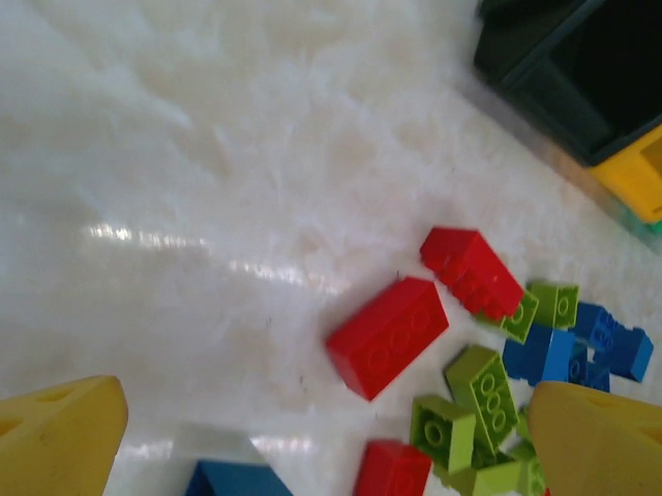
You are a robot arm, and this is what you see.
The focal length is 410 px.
**What's the actual width across the red lego at (x=373, y=346)? Use centimeters.**
3.7 cm

**Need depth of the blue brick at (x=214, y=477) from the camera. Use centimeters.**
16.9 cm

**What would a ruler say the red lego at (x=373, y=346) is, lengthwise? Use centimeters.**
6.7 cm

**Which one's nearer, the red lego at (x=373, y=346) or the blue lego at (x=536, y=361)?**
the red lego

